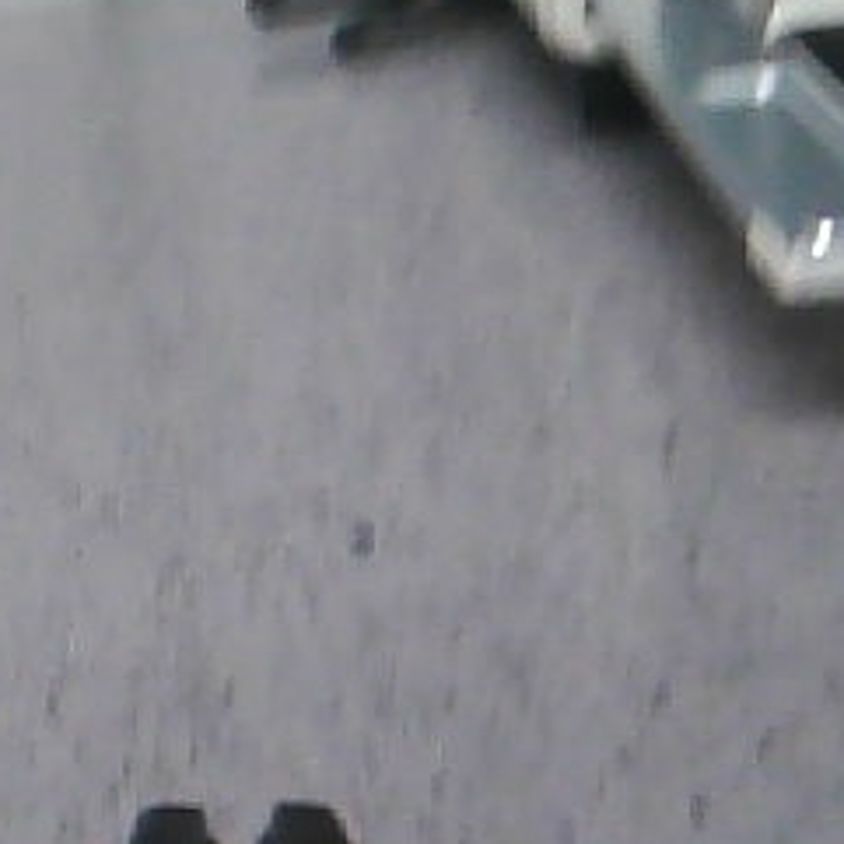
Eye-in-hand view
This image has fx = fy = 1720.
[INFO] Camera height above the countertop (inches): 5.7
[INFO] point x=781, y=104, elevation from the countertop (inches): 1.3
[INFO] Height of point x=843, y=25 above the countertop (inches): 1.1
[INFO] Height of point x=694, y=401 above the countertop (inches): 0.0
